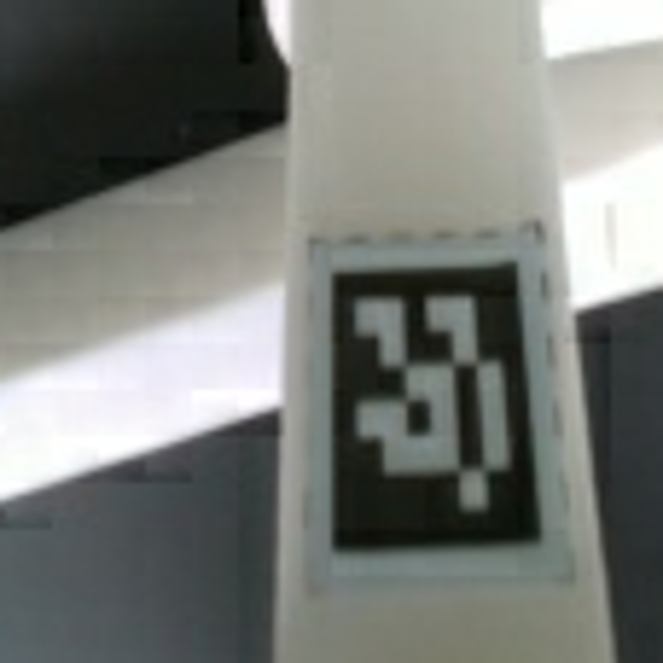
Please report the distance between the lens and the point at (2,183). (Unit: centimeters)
22.2 cm

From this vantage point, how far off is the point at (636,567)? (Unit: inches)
10.9 in

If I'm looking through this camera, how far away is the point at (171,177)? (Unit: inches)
8.6 in

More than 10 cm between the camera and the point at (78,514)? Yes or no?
Yes

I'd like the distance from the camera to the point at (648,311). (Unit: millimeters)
234 mm

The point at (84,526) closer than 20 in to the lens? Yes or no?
Yes

